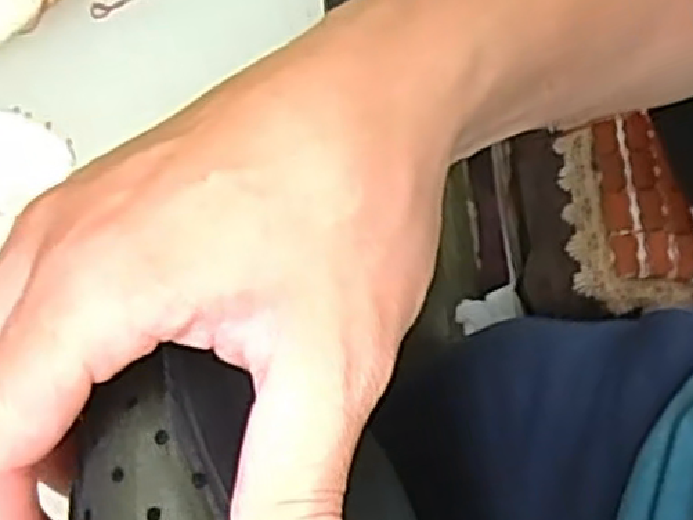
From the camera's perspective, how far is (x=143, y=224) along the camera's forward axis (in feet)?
0.652

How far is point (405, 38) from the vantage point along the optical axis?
0.752ft

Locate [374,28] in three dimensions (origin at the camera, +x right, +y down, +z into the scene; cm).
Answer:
(0.6, -5.5, 23.2)

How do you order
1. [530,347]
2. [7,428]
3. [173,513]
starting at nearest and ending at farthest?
[7,428] → [173,513] → [530,347]

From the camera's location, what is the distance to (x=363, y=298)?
0.210 m

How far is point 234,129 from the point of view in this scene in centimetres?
21.3

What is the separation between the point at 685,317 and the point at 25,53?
12.98 inches

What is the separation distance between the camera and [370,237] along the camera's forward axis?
211 mm

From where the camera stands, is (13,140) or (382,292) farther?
(13,140)

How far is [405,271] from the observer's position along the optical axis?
217mm

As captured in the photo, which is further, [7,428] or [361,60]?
[361,60]

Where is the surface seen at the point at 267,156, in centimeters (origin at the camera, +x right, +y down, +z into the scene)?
(-1.7, -2.2, 20.8)

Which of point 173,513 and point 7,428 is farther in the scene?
point 173,513

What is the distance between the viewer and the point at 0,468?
200 mm

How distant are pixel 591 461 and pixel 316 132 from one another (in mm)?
305

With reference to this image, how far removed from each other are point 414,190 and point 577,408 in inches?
11.68

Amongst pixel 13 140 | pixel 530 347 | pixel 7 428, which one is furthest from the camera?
pixel 530 347

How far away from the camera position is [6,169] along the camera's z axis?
34.2 cm

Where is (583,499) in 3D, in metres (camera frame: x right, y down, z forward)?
(0.110, 0.112, 0.452)

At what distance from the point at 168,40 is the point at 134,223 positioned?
0.217 meters

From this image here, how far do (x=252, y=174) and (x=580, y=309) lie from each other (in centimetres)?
46.0

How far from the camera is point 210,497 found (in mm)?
223

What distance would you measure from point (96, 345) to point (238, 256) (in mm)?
34
